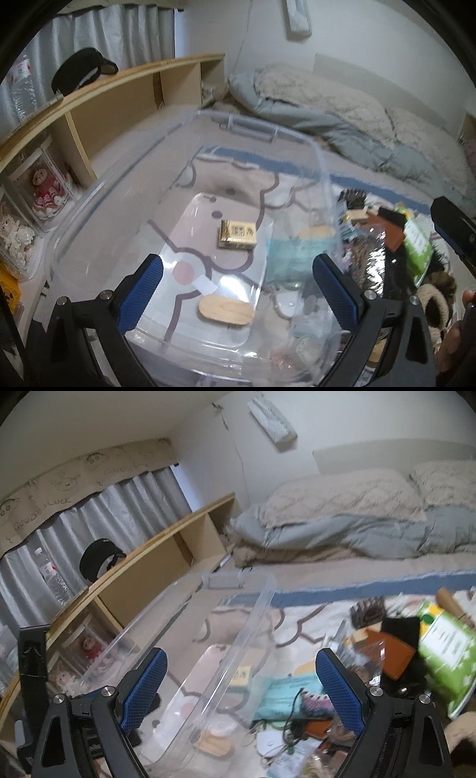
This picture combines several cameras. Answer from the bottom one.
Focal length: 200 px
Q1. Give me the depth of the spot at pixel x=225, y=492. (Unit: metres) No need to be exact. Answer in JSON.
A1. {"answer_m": 1.22}

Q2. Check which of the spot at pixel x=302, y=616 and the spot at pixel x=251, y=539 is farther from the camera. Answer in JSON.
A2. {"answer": "spot at pixel x=251, y=539"}

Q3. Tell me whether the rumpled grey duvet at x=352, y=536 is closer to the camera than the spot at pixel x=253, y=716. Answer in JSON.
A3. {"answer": false}

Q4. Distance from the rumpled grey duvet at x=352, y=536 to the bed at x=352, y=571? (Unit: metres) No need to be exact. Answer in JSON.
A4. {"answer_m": 0.13}

